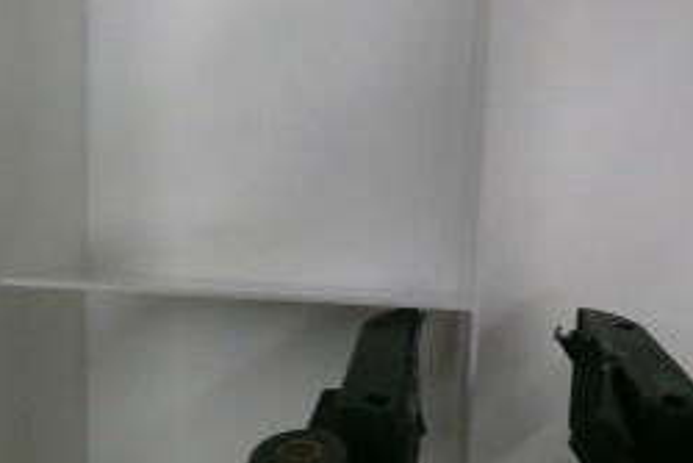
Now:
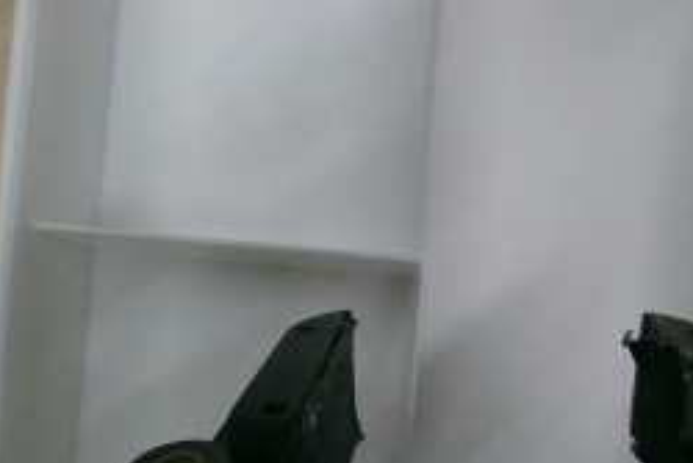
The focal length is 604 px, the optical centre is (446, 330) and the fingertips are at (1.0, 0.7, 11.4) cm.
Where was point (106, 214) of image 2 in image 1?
[96, 249]
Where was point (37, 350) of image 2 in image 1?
[24, 417]
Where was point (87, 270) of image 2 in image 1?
[80, 313]
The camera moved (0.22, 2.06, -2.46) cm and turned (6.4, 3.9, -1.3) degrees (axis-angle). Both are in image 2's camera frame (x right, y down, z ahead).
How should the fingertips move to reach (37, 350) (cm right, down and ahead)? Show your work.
Same point in image 1: (24, 417)
Lens distortion: small
Without the rotation = (24, 417) rotated by (-6.4, -3.9, 1.3) degrees = (-54, 483)
Parallax in y = 483 - 350 = 133 px
Pixels from centre = 483 - 330 = 153 px
Depth = (focal length * move down - pixels from centre * move ahead) / parallax = (604 * 2.06 - 153 * (-2.46)) / 133 = (1244.24 - (-376.38)) / 133 = 1620.62 / 133 = 12.2 cm
Right of the camera = (x - centre x) * depth / focal length = (37 - 446) * 12.2 / 604 = -8.3 cm
Down from the camera = (y - centre y) * depth / focal length = (350 - 330) * 12.2 / 604 = 0.4 cm
From the fingertips = (right, down, depth) - fingertips = (-8.3, 0.4, 12.2) - (1.0, 0.7, 11.4) = (-9.3, -0.3, 0.8) cm
Would the fingertips close on that exact spot? no
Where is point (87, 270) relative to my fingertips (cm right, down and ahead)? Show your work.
Same point in image 1: (80, 313)
Lens distortion: small
Without the rotation = (80, 313) rotated by (-6.4, -3.9, 1.3) degrees = (20, 372)
Parallax in y = 372 - 270 = 102 px
Pixels from centre = 372 - 330 = 42 px
Depth = (focal length * move down - pixels from centre * move ahead) / parallax = (604 * 2.06 - 42 * (-2.46)) / 102 = (1244.24 - (-103.32)) / 102 = 1347.56 / 102 = 13.2 cm
Right of the camera = (x - centre x) * depth / focal length = (87 - 446) * 13.2 / 604 = -7.8 cm
Down from the camera = (y - centre y) * depth / focal length = (270 - 330) * 13.2 / 604 = -1.3 cm
From the fingertips = (right, down, depth) - fingertips = (-7.8, -1.3, 13.2) - (1.0, 0.7, 11.4) = (-8.8, -2.0, 1.8) cm
Would the fingertips close on that exact spot? no
